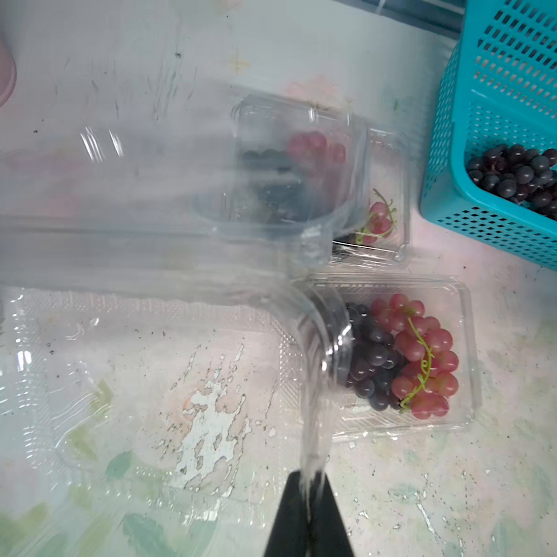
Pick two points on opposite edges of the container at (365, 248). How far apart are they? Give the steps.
Actual size ≈ 16.8 cm
Edges: (365, 267), (396, 133)
Size in the image = √((396 - 365)² + (267 - 133)²) = 138 px
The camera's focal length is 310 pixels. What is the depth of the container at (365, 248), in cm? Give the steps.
Depth = focal length · actual size / size in the image = 310 · 16.8 / 138 = 37.7 cm
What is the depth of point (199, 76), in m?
0.34
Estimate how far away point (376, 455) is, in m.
0.32
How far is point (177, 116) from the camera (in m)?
0.32
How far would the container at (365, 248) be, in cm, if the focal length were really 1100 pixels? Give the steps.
Depth = focal length · actual size / size in the image = 1100 · 16.8 / 138 = 133.9 cm
